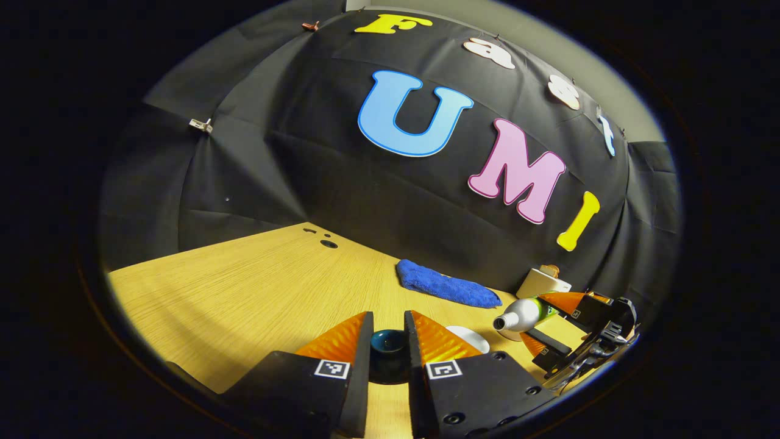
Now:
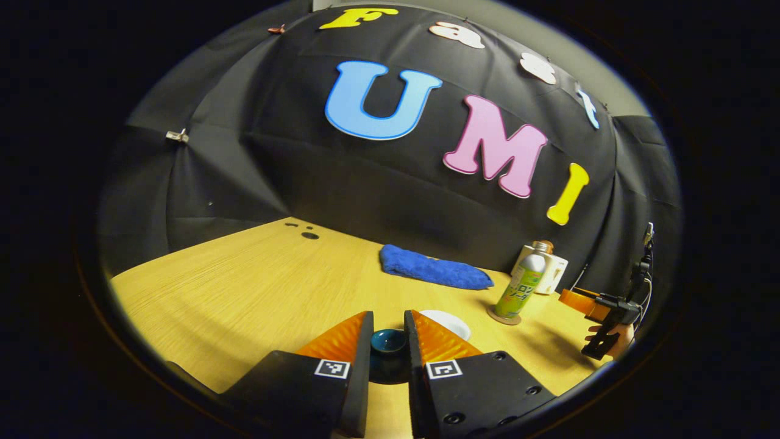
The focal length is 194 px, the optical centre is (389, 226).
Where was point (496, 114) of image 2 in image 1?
[521, 140]
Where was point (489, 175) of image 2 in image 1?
[508, 200]
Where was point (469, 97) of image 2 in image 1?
[498, 121]
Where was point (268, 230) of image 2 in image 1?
[286, 234]
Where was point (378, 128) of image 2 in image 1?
[408, 144]
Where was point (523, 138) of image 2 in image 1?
[544, 165]
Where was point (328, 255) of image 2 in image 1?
[349, 265]
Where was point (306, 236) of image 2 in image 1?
[325, 244]
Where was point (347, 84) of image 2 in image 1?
[381, 95]
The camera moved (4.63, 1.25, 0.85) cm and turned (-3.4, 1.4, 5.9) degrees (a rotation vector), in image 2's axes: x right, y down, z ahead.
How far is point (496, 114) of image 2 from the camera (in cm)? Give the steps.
In image 1: (521, 140)
Lens distortion: too large to triangulate
Depth ≈ 47.3 cm
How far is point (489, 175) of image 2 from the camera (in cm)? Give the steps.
In image 1: (508, 200)
Lens distortion: too large to triangulate
Depth ≈ 54.8 cm
